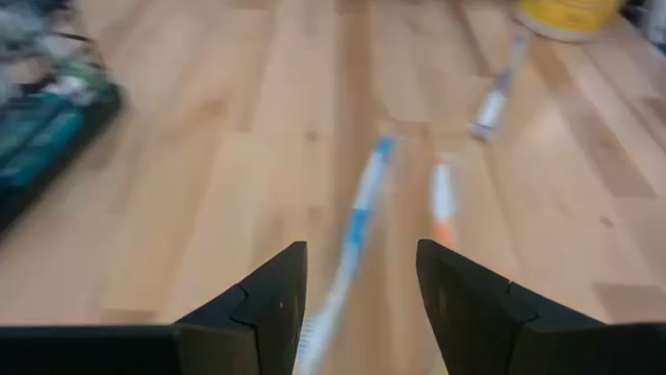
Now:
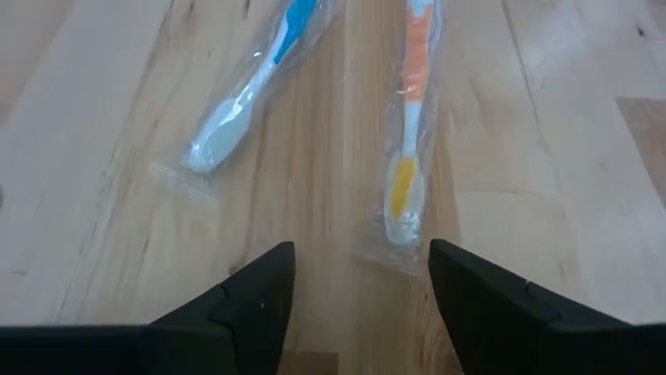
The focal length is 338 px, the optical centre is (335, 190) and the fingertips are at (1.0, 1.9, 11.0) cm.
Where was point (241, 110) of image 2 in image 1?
[327, 323]
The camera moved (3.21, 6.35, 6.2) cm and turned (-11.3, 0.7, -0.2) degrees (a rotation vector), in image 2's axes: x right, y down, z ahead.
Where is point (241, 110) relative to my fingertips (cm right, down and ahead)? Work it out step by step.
Same point in image 1: (327, 323)
Lens distortion: small
Corrected for the turn = (327, 323) rotated by (11.3, -0.7, 0.2) degrees = (323, 251)
Shift in y = 251 - 110 = 141 px
Pixels from centre = 251 - 190 = 61 px
Depth = (focal length * move down - pixels from centre * move ahead) / shift = (338 * 6.35 - 61 * 6.2) / 141 = (2146.3 - 378.2) / 141 = 1768.1 / 141 = 12.5 cm
Right of the camera = (x - centre x) * depth / focal length = (241 - 335) * 12.5 / 338 = -3.5 cm
Down from the camera = (y - centre y) * depth / focal length = (110 - 190) * 12.5 / 338 = -3.0 cm
From the fingertips = (right, down, depth) - fingertips = (-3.5, -3.0, 12.5) - (1.0, 1.9, 11.0) = (-4.5, -4.9, 1.5) cm
Between the fingers? no
